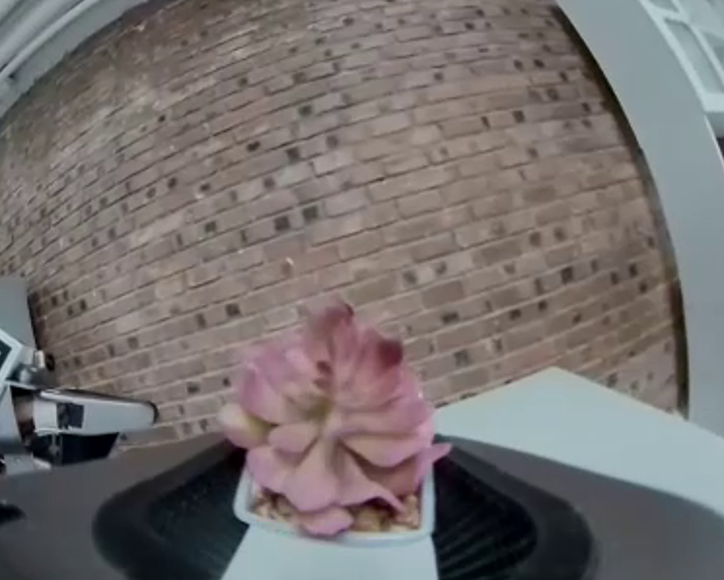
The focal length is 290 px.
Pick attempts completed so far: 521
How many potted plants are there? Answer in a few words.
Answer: One potted plant
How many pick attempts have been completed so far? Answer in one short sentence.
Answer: So far, 521 pick attempts have been completed.
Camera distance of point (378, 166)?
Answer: 0.730 meters
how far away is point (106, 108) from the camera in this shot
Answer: 0.732 meters
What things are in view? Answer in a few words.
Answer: Potted pink plant, bricks, black gripper fingers, white surface
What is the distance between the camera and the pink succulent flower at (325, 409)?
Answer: 0.078 meters
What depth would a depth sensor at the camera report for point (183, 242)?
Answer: 0.733 meters
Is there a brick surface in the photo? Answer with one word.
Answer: Yes
